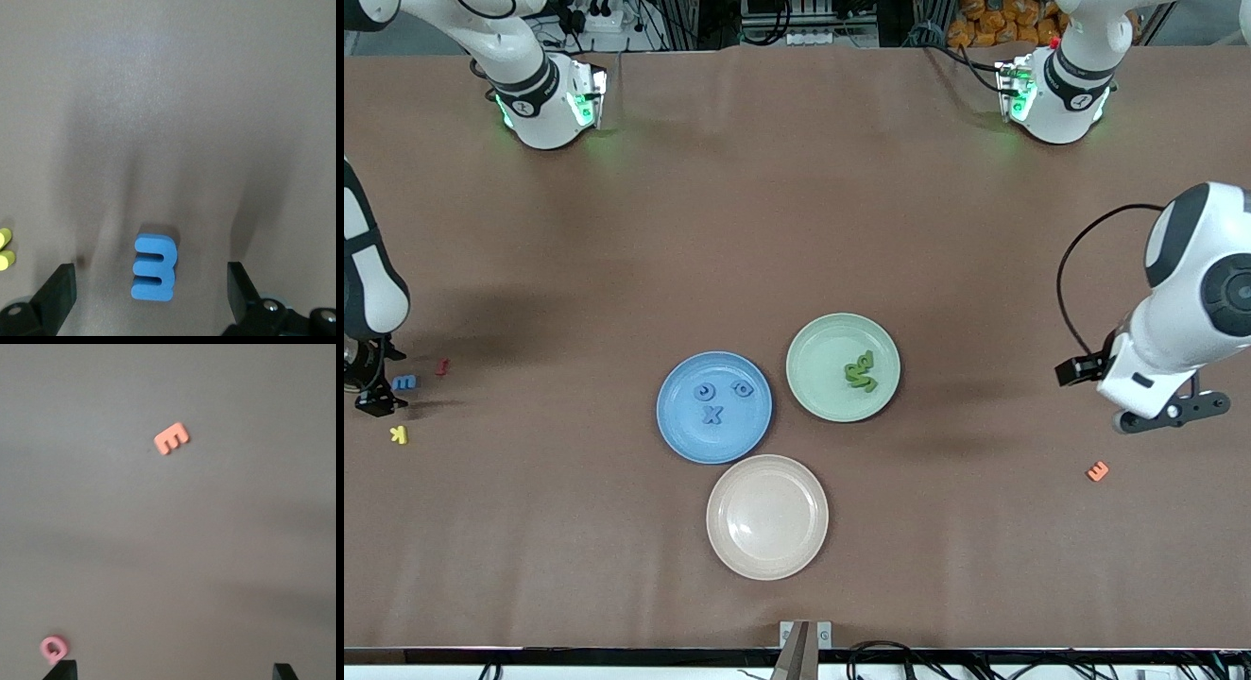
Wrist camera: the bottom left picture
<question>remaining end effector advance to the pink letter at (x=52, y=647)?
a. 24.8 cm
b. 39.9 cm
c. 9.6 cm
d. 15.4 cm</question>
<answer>a</answer>
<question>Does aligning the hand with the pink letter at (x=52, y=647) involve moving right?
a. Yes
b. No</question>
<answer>b</answer>
